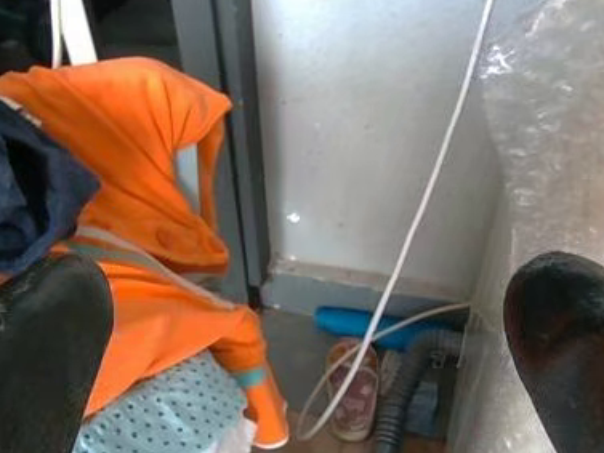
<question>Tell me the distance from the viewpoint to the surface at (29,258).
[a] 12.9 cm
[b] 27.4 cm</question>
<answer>b</answer>
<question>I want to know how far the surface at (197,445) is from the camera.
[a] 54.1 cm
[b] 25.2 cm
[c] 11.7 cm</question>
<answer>b</answer>
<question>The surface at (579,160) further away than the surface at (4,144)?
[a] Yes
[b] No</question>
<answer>b</answer>
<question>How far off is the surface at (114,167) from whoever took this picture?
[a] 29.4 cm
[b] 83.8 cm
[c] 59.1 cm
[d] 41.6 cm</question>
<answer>d</answer>
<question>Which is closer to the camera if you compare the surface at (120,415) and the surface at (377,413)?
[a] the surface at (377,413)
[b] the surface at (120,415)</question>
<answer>b</answer>
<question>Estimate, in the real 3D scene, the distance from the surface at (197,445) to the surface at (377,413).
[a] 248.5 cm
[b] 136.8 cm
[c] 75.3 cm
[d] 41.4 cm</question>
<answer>c</answer>
